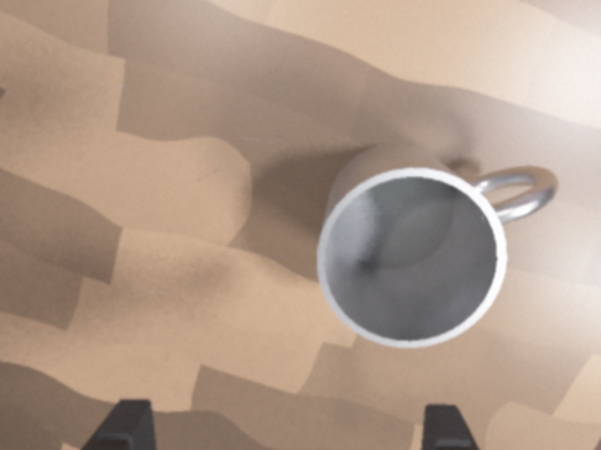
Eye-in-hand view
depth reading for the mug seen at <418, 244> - 0.312 m
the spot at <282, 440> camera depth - 0.356 m
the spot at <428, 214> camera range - 0.307 m
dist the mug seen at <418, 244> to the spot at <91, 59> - 0.209 m
